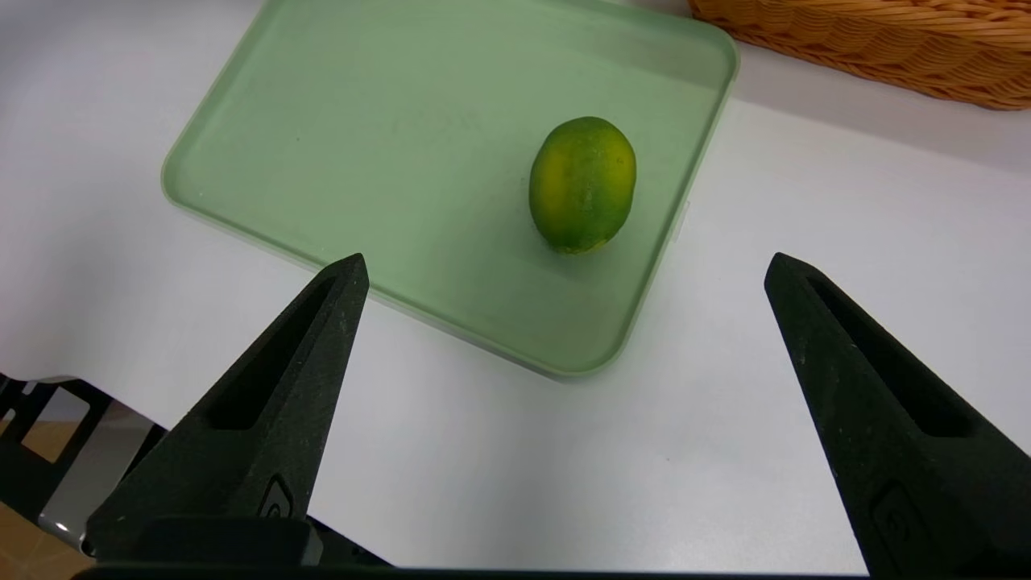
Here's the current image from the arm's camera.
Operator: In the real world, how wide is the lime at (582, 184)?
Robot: ~6.1 centimeters
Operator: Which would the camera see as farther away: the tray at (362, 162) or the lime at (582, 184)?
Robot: The tray
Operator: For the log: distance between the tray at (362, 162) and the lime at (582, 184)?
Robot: ~18.7 centimeters
